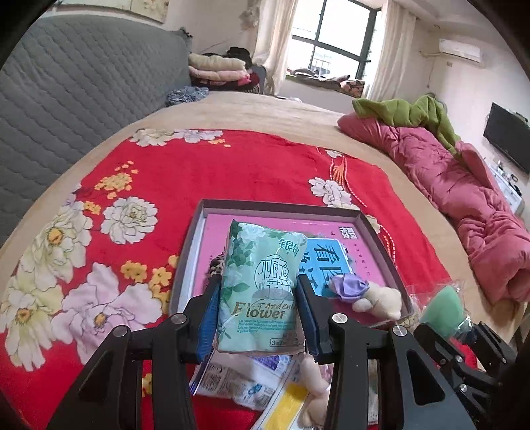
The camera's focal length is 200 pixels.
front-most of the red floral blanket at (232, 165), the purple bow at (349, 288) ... the purple bow
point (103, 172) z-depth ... 35.6 centimetres
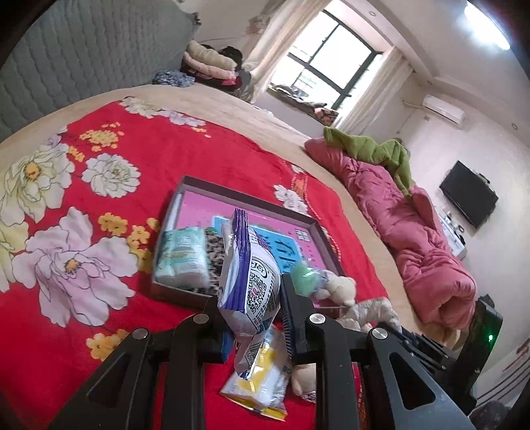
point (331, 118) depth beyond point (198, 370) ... 258.7 centimetres
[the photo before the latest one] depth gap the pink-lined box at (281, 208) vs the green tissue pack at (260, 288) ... 24.9 centimetres
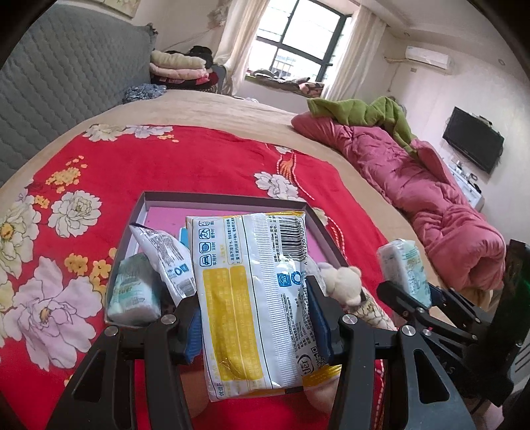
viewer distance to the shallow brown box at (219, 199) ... 33.6 centimetres
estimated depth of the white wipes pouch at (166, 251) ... 16.7 centimetres
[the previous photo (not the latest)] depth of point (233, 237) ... 8.9 centimetres
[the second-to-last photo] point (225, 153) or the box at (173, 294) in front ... the box at (173, 294)
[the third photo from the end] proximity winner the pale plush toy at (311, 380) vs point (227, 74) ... the pale plush toy at (311, 380)
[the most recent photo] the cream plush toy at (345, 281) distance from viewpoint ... 23.5 centimetres
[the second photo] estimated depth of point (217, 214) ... 34.3 centimetres
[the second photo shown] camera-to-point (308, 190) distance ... 64.7 centimetres
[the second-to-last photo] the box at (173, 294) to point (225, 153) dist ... 41.3 centimetres
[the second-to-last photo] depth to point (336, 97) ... 300.2 centimetres
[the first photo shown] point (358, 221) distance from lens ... 36.7 centimetres
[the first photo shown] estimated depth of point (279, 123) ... 82.8 centimetres
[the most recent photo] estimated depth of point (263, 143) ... 59.6 centimetres
